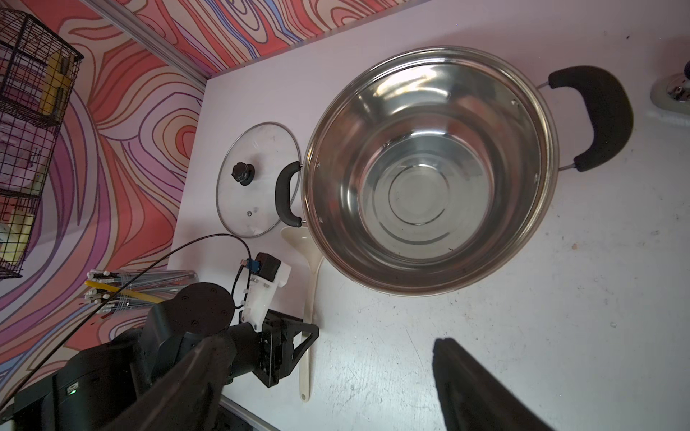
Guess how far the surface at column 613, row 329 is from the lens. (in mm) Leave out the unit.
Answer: 250
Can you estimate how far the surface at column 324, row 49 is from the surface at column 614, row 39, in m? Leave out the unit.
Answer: 0.452
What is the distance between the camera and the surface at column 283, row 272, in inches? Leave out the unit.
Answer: 13.8
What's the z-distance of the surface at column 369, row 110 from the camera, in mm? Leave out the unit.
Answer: 350
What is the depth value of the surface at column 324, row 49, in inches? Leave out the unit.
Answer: 20.7
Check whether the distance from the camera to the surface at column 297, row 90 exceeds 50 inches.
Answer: no
